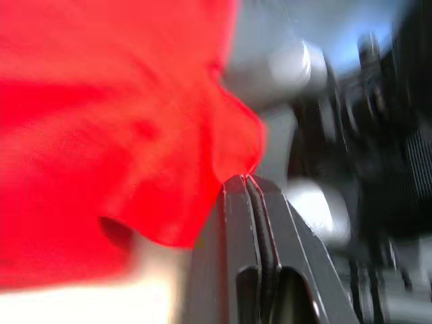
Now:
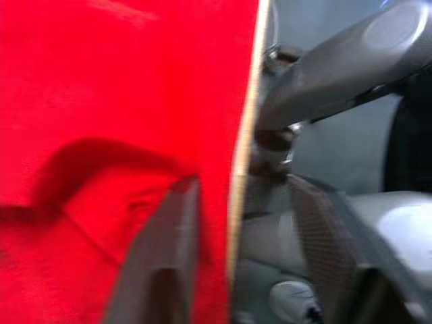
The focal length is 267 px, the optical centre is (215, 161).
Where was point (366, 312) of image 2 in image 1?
on the gripper
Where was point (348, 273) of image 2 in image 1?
on the gripper
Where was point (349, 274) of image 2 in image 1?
on the gripper
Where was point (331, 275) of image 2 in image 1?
on the gripper
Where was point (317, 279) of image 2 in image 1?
on the gripper
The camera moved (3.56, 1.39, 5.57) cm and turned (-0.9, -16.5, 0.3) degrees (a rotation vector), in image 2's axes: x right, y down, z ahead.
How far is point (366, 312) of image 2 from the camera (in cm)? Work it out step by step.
Same point in image 1: it moves with the camera, so can't triangulate
Depth by eye ≈ 6.0 cm
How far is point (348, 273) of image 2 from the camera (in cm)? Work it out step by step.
Same point in image 1: it moves with the camera, so can't triangulate
Depth by eye ≈ 6.0 cm
